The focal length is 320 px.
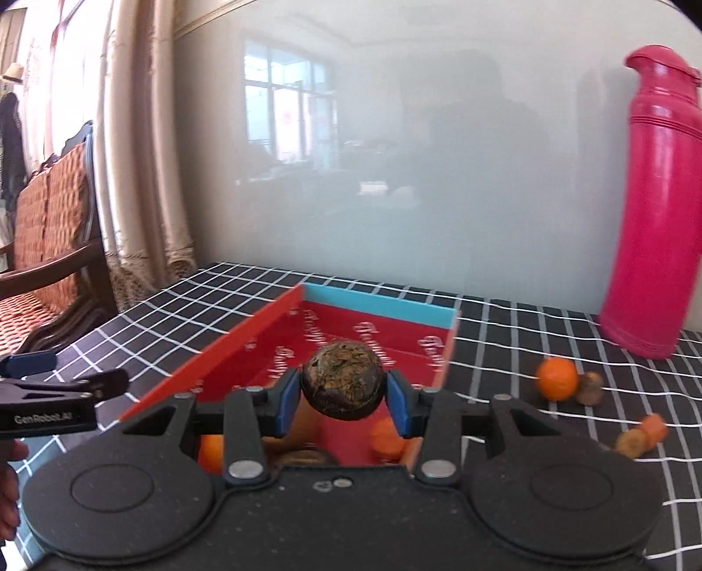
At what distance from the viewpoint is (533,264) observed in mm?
419

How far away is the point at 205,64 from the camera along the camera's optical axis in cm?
50.5

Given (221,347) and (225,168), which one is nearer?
(221,347)

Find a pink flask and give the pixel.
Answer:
(650, 207)

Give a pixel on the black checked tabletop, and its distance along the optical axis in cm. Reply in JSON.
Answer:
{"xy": [527, 334], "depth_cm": 34.5}

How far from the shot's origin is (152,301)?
455 mm

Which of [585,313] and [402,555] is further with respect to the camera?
[585,313]

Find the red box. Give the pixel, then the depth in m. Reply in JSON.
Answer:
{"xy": [246, 347], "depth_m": 0.281}

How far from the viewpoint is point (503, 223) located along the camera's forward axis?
419 millimetres

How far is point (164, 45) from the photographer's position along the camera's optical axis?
44.0 centimetres

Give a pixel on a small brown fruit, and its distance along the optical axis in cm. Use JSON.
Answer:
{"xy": [590, 388], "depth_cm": 22.3}

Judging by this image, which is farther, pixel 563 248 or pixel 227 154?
pixel 227 154

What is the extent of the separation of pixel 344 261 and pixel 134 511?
529mm

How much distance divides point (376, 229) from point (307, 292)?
0.209 m

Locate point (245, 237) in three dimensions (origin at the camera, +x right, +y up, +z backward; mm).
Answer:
(-200, 122, -631)

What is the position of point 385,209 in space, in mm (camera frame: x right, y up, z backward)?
(62, 136, -490)

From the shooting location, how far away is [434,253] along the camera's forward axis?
48.3 centimetres

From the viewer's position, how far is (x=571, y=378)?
224 millimetres

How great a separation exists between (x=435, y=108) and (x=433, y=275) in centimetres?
25.5

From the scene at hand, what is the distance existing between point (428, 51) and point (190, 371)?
491 millimetres

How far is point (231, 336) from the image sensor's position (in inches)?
10.37
